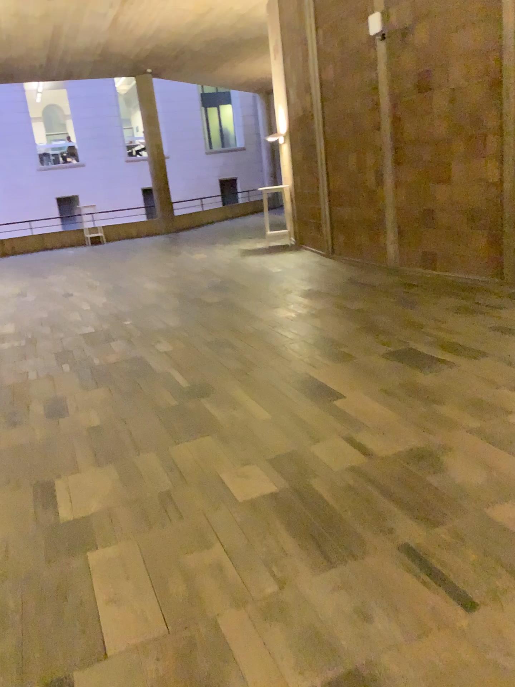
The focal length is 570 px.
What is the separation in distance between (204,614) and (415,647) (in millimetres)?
702

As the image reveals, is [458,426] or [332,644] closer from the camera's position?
[332,644]

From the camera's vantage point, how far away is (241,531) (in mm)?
2381

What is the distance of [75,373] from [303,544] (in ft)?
10.1

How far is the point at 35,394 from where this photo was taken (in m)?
4.36

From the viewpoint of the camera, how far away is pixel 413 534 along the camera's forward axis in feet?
7.32

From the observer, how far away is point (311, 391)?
3.78 meters

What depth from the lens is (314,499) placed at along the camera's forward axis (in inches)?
101

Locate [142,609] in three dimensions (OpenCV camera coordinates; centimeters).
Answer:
(-40, 96, 201)

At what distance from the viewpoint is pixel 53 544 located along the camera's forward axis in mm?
2471

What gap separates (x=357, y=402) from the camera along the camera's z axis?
3.54 metres

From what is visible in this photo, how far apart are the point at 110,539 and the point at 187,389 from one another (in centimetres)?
171

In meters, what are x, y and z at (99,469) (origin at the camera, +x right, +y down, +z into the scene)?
(-0.85, 0.72, 3.08)

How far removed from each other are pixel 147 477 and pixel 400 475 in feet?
4.12

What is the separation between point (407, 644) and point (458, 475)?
40.9 inches

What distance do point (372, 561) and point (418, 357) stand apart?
7.78 feet

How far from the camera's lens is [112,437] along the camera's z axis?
11.4ft

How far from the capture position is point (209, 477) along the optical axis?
2.85 m

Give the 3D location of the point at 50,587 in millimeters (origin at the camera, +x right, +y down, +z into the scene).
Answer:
(-786, 963, 2184)
